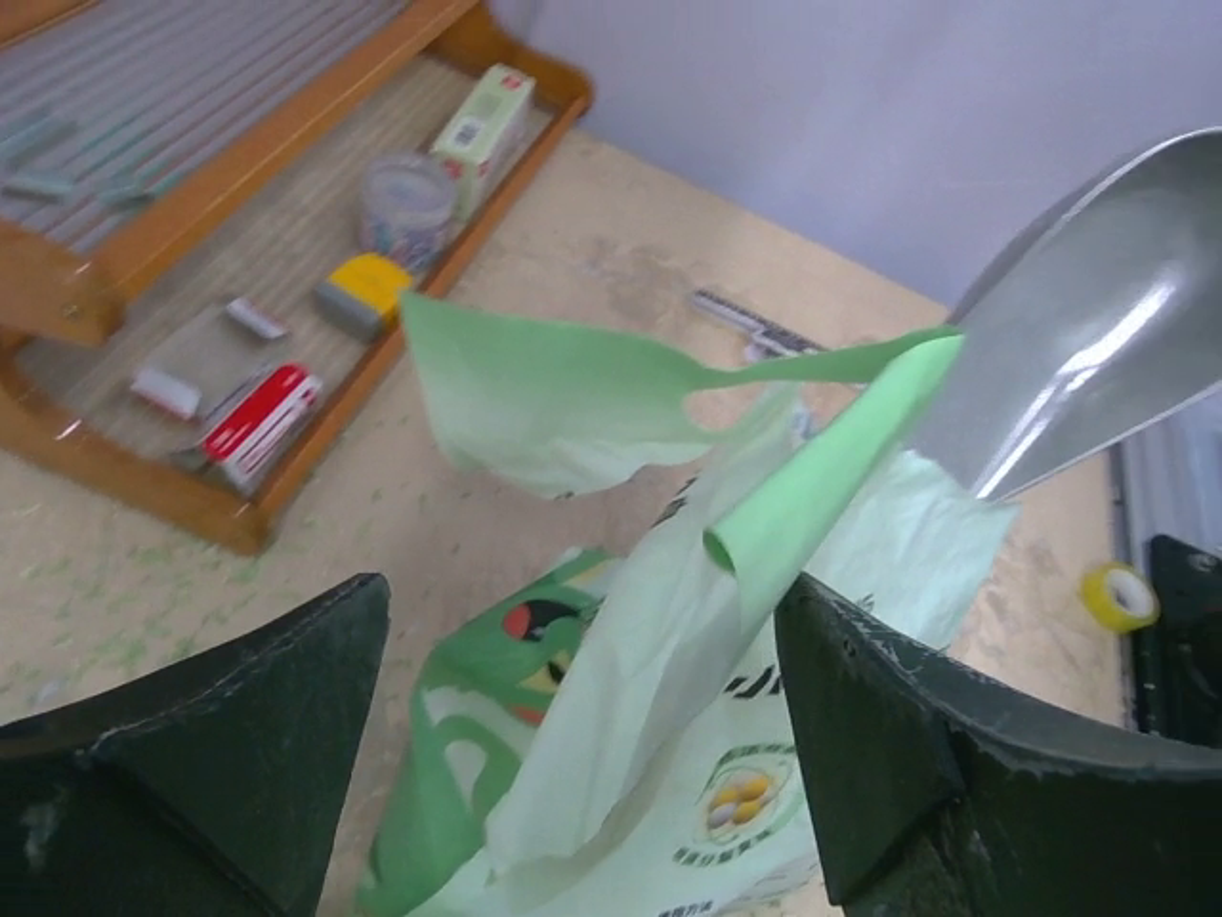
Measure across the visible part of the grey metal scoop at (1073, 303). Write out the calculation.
Real span ≈ 7.6 cm
Edge pixels: (1032, 223), (1139, 428)
Span in pixels = sqrt((1139 - 1032)^2 + (428 - 223)^2) = 231 px
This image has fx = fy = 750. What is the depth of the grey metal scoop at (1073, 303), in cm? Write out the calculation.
Distance from the camera = focal length * real span / span in pixels = 750 * 7.6 / 231 = 24.7 cm
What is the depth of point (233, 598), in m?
0.369
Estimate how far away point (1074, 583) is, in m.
0.530
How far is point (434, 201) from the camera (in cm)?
48.2
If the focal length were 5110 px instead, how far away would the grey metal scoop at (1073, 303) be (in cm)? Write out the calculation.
Distance from the camera = focal length * real span / span in pixels = 5110 * 7.6 / 231 = 168.1 cm
